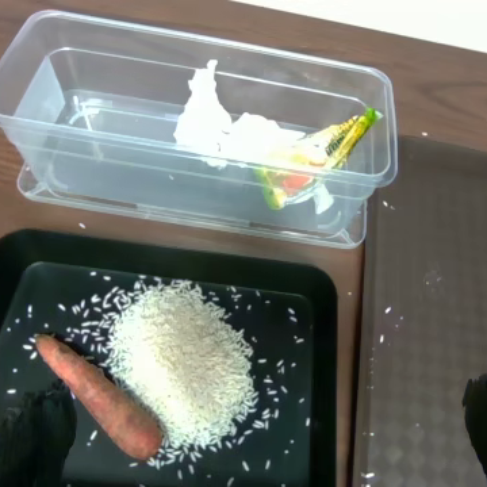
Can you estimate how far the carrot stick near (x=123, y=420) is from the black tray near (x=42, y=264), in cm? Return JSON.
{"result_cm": 15.6}
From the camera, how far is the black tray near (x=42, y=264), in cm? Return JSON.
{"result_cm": 37.2}
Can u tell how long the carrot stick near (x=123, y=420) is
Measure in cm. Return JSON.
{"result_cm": 12.4}
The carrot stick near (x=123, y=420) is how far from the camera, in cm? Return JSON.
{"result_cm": 29.9}
